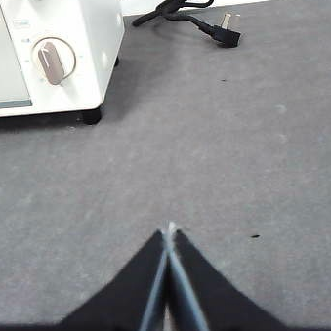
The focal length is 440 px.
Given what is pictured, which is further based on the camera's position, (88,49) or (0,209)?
(88,49)

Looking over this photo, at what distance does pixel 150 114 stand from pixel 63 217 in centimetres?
15.7

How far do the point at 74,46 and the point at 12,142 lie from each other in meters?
0.117

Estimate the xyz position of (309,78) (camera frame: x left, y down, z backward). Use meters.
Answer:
(-0.153, -0.092, -0.464)

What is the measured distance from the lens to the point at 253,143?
37.6 cm

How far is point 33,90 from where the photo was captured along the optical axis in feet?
1.284

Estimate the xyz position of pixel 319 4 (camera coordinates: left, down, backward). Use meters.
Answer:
(-0.234, -0.245, -0.664)

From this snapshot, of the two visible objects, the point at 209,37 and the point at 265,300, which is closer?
the point at 265,300

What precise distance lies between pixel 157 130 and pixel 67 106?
0.085m

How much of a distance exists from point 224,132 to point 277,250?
147 mm

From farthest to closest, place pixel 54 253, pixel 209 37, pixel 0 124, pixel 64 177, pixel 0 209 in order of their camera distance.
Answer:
pixel 209 37, pixel 0 124, pixel 64 177, pixel 0 209, pixel 54 253

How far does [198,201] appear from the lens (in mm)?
322

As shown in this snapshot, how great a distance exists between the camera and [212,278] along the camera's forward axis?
0.098 m

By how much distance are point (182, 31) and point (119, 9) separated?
0.429ft

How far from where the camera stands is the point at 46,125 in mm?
440

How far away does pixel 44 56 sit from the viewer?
0.363 meters

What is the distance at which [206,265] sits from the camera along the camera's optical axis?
0.106 meters

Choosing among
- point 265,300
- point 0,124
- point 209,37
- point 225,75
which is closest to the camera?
point 265,300

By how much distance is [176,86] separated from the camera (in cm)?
48.6

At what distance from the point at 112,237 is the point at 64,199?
62mm

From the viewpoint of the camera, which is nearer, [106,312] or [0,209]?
[106,312]

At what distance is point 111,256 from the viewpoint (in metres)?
0.287

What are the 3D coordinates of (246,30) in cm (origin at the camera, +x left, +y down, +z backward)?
(-11.2, -18.6, -60.4)
